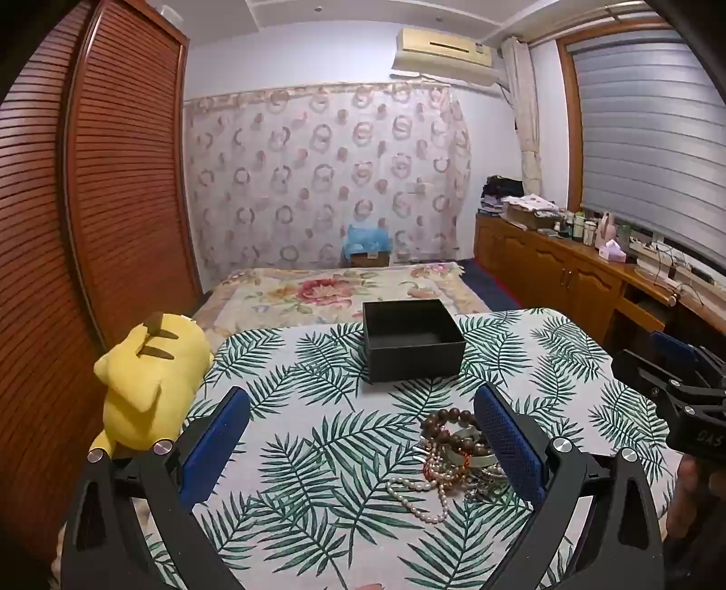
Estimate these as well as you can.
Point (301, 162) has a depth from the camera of 188.4 centimetres.
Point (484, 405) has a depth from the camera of 9.9 centimetres.
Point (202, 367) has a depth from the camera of 63.8 centimetres.
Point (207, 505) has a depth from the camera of 19.0 centimetres.
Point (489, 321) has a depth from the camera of 48.3 centimetres.
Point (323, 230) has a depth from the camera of 214.6 centimetres.
